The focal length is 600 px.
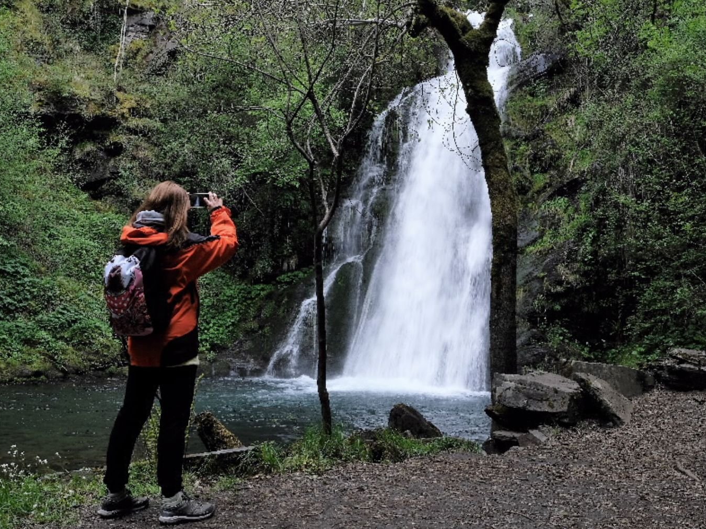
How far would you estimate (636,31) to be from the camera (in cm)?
1250

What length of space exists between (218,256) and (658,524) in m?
2.81

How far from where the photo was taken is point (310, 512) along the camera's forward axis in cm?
356

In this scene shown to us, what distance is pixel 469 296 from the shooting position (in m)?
14.1

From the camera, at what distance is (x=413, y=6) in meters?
6.65

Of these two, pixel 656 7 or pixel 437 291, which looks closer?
pixel 656 7

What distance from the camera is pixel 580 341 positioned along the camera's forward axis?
1150cm

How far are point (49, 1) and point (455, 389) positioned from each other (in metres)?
22.7

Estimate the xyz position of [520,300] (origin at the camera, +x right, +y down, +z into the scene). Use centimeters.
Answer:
(333, 72, 1209)

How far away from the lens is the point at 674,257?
1040cm

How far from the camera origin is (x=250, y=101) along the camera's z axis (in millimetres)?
17769

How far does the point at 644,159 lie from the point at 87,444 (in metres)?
10.3

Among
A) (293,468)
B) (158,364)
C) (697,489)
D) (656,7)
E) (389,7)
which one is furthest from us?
(656,7)

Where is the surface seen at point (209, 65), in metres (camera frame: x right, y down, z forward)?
(-4.21, -5.83, 17.55)

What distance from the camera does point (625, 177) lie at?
11.3m

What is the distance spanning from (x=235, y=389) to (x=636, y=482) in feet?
33.3

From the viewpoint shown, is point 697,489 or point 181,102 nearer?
point 697,489

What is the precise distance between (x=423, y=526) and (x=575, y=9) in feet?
36.8

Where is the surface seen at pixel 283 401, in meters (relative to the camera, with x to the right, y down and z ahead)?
(-1.31, 2.59, 11.36)

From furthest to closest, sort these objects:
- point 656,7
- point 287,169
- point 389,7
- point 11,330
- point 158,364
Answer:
point 287,169 > point 11,330 > point 656,7 > point 389,7 > point 158,364

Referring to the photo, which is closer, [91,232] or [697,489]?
[697,489]

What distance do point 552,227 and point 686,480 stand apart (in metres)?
9.12

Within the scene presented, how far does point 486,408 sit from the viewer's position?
6309mm
